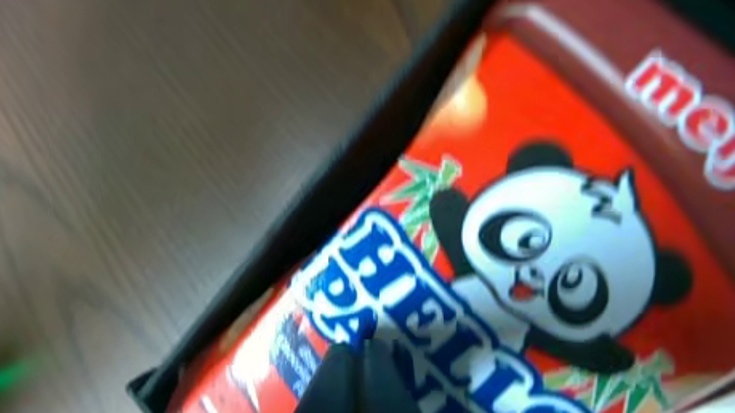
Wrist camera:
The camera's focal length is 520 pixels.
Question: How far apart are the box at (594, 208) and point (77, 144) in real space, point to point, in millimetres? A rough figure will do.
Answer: 257 mm

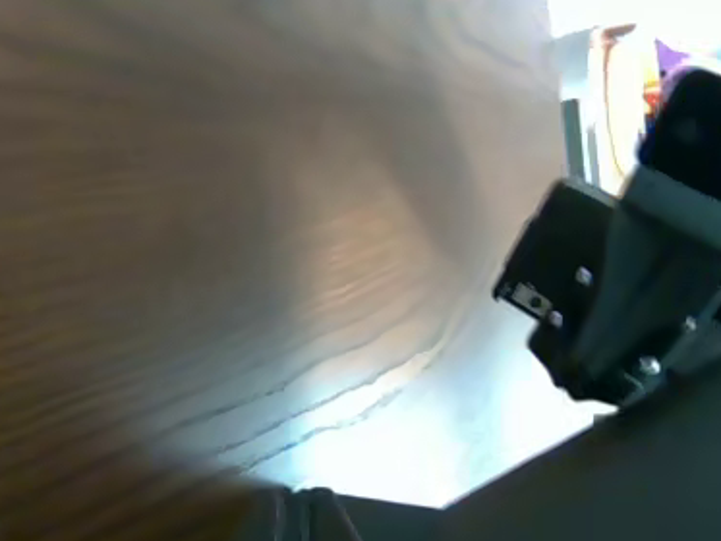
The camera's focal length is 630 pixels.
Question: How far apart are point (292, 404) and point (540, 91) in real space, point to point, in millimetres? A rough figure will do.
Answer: 627 mm

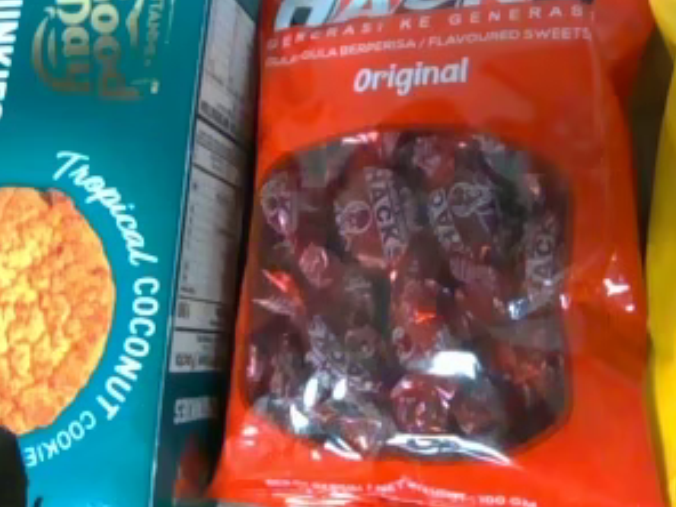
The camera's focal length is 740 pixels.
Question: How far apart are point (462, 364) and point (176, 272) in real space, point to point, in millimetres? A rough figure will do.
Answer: 70 mm

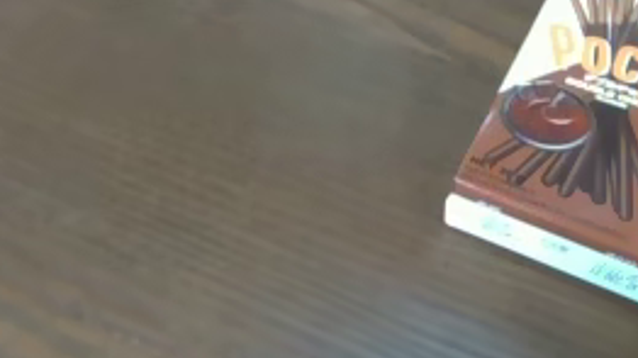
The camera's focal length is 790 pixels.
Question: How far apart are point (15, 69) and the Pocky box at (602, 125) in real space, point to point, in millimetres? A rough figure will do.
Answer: 202 mm

